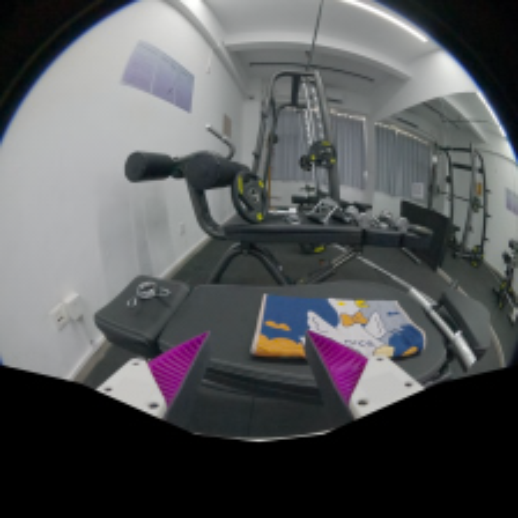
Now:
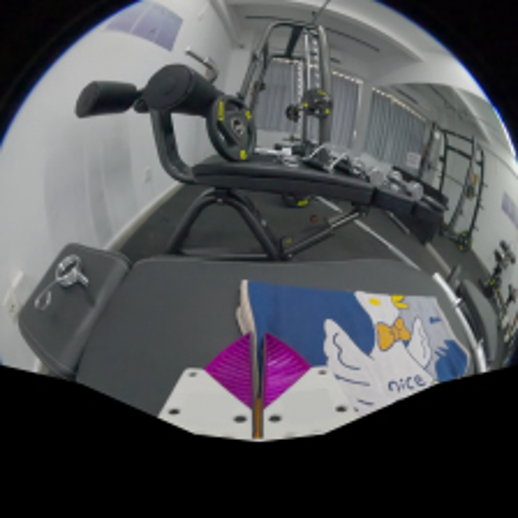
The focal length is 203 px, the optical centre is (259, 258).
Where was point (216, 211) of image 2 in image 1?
[242, 261]
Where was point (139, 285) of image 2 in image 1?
[199, 297]
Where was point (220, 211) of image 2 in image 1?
[246, 261]
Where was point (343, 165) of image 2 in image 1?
[338, 214]
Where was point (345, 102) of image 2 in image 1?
[353, 144]
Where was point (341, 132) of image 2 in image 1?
[353, 175]
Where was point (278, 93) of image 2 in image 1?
[291, 143]
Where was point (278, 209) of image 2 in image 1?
[297, 256]
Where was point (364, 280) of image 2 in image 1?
[331, 293]
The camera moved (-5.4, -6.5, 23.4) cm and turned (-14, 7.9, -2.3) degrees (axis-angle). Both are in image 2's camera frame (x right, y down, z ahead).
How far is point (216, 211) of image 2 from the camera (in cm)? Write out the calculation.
In image 1: (242, 261)
Lens distortion: small
Without the rotation = (242, 261) rotated by (14, -7.9, 2.3) degrees = (213, 209)
Parallax in x = 213 - 216 = -3 px, too small to triangulate
Depth: about 164.1 cm
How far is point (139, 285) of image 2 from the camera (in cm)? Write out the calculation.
In image 1: (199, 297)
Lens distortion: too large to triangulate
Depth: about 24.8 cm
